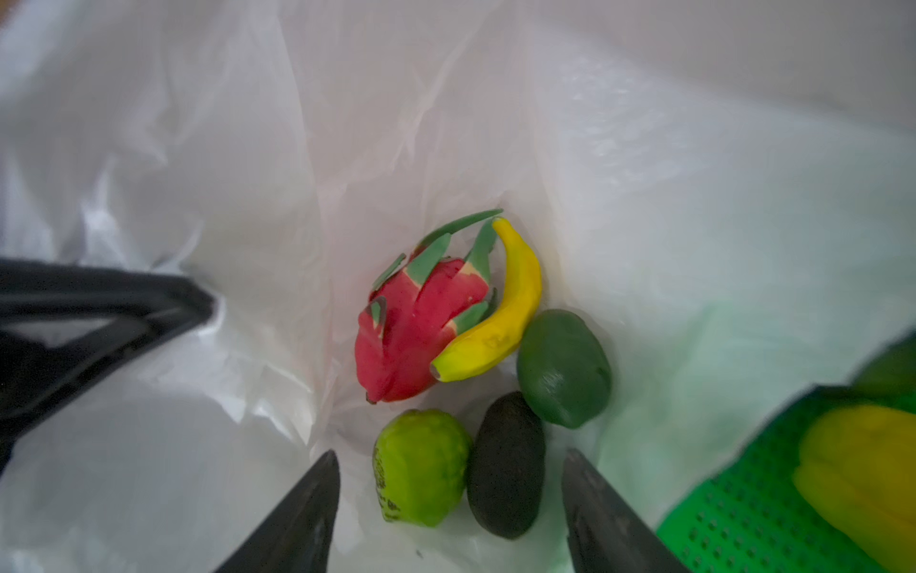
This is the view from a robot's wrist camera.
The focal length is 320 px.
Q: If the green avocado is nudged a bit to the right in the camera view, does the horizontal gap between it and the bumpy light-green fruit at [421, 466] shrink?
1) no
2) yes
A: 1) no
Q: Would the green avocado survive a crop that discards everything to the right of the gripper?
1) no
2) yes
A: 1) no
